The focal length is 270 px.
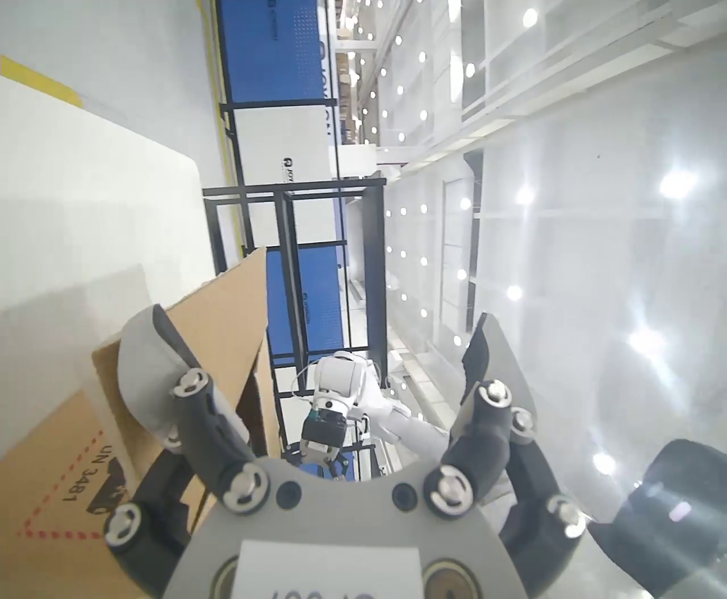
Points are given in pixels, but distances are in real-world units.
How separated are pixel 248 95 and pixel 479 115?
3.995 meters

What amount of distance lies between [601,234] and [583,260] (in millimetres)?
427

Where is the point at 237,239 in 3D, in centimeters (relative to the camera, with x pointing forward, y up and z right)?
(286.0, 69.2, -116.4)

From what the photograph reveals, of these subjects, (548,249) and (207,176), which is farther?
(548,249)

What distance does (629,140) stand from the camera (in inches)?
123.78

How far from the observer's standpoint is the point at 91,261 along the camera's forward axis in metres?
0.270

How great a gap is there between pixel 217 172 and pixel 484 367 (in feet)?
9.519

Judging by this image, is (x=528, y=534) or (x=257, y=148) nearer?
(x=528, y=534)

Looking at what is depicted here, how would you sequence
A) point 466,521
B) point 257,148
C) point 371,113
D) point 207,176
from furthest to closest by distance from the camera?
point 371,113 → point 257,148 → point 207,176 → point 466,521

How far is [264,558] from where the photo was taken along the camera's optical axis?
0.156ft

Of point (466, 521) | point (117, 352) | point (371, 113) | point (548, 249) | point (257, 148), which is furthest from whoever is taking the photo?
point (371, 113)

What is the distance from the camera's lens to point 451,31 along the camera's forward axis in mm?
4099

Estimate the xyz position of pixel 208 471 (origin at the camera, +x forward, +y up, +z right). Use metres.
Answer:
(0.067, -0.042, -0.035)

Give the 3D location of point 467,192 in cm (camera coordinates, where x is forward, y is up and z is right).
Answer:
(572.8, 239.3, 257.4)

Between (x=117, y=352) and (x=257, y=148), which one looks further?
(x=257, y=148)

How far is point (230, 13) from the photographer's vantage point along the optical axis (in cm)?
225.9

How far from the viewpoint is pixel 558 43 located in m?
3.082

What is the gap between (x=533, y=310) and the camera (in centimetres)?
483.7

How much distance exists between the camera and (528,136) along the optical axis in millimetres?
4409

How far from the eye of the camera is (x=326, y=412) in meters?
0.437

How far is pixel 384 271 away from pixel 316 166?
2222 mm

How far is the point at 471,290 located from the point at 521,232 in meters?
1.632

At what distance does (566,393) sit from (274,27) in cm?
624.6
